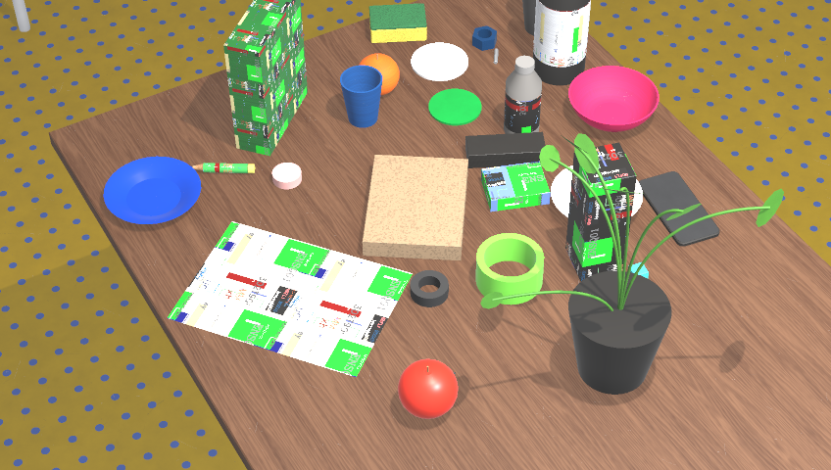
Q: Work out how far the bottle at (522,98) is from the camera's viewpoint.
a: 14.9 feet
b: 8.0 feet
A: b
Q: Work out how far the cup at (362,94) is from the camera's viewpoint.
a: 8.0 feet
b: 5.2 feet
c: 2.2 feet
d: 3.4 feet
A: a
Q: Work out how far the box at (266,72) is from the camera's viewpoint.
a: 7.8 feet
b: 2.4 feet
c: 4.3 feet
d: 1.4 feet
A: a
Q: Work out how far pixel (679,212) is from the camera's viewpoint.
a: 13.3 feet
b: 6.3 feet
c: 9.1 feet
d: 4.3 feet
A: b
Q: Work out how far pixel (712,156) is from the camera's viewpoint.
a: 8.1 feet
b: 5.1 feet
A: a
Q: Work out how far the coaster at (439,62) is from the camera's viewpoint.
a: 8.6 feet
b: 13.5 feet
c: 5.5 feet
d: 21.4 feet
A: a
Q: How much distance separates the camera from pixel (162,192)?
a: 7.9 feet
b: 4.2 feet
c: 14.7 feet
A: a
